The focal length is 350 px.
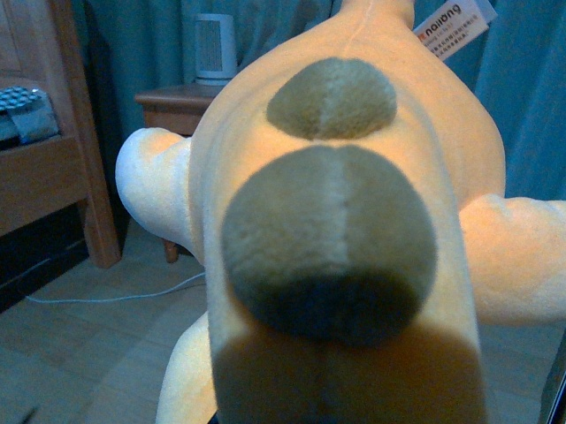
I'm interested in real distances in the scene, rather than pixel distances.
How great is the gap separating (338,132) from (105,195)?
1.098 meters

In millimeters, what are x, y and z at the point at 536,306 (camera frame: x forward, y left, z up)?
(97, -71, -25)

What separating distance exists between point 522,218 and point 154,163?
4.67 inches

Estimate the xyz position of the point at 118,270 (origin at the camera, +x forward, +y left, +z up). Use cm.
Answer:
(107.9, 50.9, -16.8)

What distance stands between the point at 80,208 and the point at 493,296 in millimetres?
1123

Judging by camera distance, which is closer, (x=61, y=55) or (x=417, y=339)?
(x=417, y=339)

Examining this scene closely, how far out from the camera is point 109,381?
763 millimetres

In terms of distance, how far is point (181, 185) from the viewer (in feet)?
0.369

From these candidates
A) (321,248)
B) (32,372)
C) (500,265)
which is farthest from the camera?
(32,372)

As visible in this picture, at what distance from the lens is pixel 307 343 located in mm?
67

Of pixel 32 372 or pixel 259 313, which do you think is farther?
pixel 32 372

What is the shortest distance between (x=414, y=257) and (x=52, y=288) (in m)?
1.180

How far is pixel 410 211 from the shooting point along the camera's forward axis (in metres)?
0.073

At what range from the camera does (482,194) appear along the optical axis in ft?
0.358

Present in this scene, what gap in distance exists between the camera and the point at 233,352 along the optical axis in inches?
2.81

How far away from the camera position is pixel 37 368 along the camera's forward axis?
0.788 meters

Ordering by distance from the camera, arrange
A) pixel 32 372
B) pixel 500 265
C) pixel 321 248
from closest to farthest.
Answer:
pixel 321 248 → pixel 500 265 → pixel 32 372

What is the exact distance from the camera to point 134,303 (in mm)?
955

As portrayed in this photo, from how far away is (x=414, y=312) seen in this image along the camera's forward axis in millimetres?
68

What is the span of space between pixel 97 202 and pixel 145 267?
24.0 centimetres

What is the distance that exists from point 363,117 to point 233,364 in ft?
0.187

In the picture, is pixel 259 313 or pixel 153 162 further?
pixel 153 162

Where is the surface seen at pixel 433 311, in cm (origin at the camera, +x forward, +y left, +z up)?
(7.2, -3.1, -2.0)
